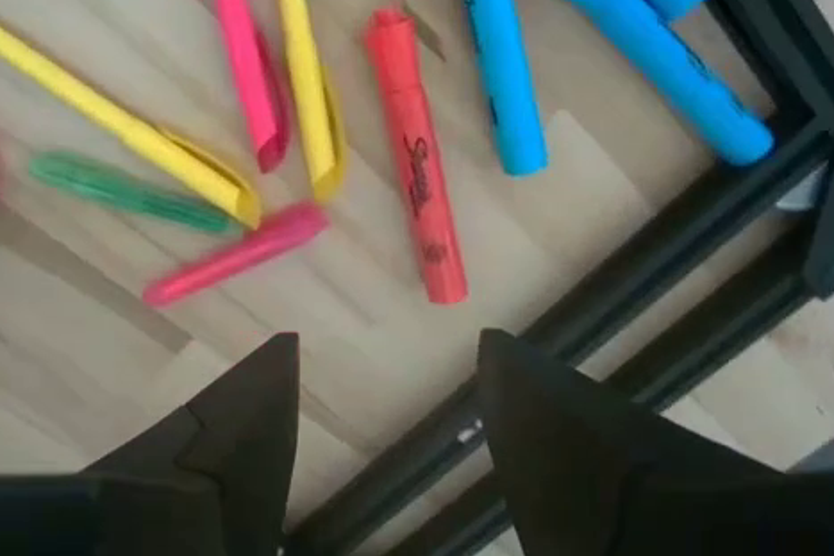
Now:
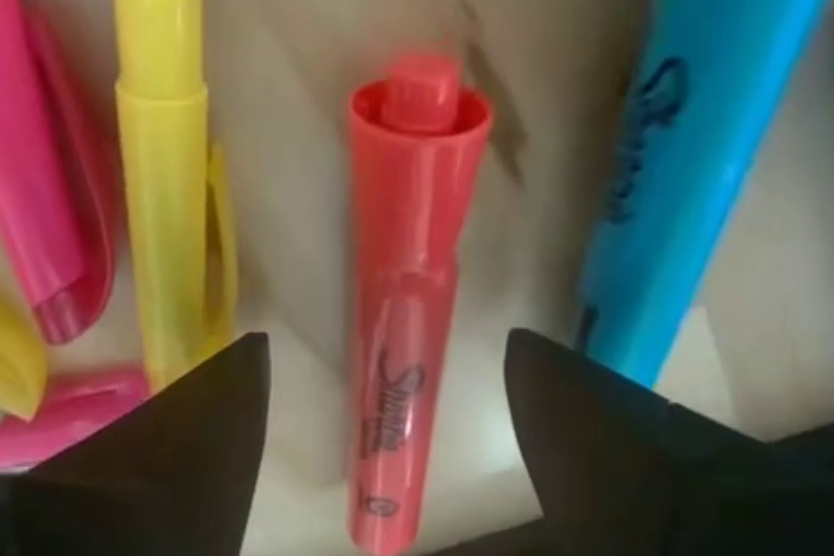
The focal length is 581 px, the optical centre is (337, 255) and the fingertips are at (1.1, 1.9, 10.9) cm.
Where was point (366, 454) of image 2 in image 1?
[417, 213]
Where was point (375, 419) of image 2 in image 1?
[413, 181]
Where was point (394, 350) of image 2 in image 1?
[407, 133]
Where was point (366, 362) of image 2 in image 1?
[399, 148]
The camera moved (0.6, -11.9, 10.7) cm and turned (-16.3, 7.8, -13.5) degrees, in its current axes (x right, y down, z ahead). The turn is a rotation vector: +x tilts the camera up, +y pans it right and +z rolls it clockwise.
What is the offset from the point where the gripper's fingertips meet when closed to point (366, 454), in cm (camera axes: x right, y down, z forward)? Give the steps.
Same point in image 1: (417, 213)
Lens distortion: small
Corrected for the turn = (417, 213) rotated by (16.3, -7.8, 13.5) degrees = (368, 53)
Parallax in y = 53 - 454 = -401 px
Pixels from centre = 53 - 255 = -202 px
Depth = (focal length × move down - pixels from centre × move ahead) / parallax = (581 × (-11.9) - (-202) × 10.7) / (-401) = (-6913.9 - (-2161.4)) / (-401) = -4752.5 / (-401) = 11.9 cm
Right of the camera = (x - centre x) × depth / focal length = (366 - 337) × 11.9 / 581 = 0.6 cm
Down from the camera = (y - centre y) × depth / focal length = (454 - 255) × 11.9 / 581 = 4.1 cm
Offset = (right, down, depth) - fingertips = (0.6, 4.1, 11.9) - (1.1, 1.9, 10.9) = (-0.5, 2.2, 1.0) cm
Between the fingers? no
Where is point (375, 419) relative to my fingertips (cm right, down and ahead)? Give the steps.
Same point in image 1: (413, 181)
Lens distortion: small
Corrected for the turn = (413, 181) rotated by (16.3, -7.8, 13.5) degrees = (373, 17)
Parallax in y = 17 - 419 = -402 px
Pixels from centre = 17 - 255 = -238 px
Depth = (focal length × move down - pixels from centre × move ahead) / parallax = (581 × (-11.9) - (-238) × 10.7) / (-402) = (-6913.9 - (-2546.6)) / (-402) = -4367.3 / (-402) = 10.9 cm
Right of the camera = (x - centre x) × depth / focal length = (375 - 337) × 10.9 / 581 = 0.7 cm
Down from the camera = (y - centre y) × depth / focal length = (419 - 255) × 10.9 / 581 = 3.1 cm
Offset = (right, down, depth) - fingertips = (0.7, 3.1, 10.9) - (1.1, 1.9, 10.9) = (-0.4, 1.2, 0.0) cm
Between the fingers? maybe
